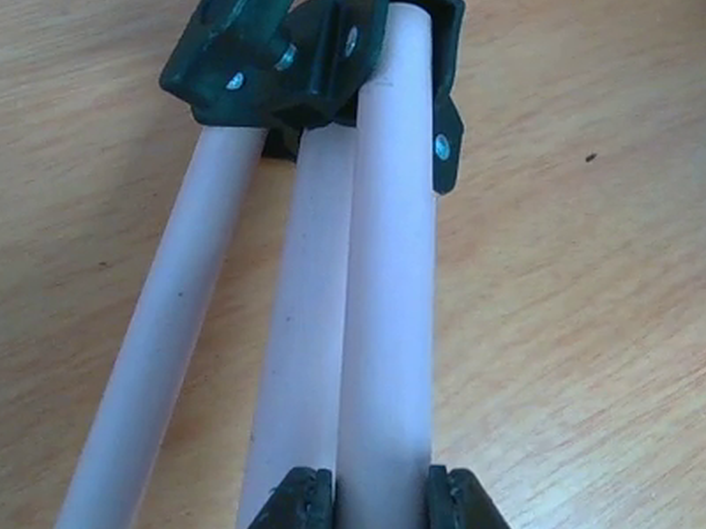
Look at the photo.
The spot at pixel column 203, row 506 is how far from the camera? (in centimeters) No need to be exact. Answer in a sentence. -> The estimated depth of the spot at pixel column 203, row 506 from the camera is 16 cm.
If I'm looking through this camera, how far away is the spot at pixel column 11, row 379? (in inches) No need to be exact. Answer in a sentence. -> Seen from the camera, the spot at pixel column 11, row 379 lies at a depth of 6 in.
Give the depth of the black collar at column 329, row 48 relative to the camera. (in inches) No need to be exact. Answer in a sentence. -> The black collar at column 329, row 48 has a depth from the camera of 5 in.
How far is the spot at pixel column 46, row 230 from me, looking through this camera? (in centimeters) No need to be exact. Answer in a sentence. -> From the viewpoint of this photo, the spot at pixel column 46, row 230 is 16 cm away.
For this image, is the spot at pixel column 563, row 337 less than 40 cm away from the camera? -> Yes
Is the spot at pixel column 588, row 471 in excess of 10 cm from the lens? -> Yes
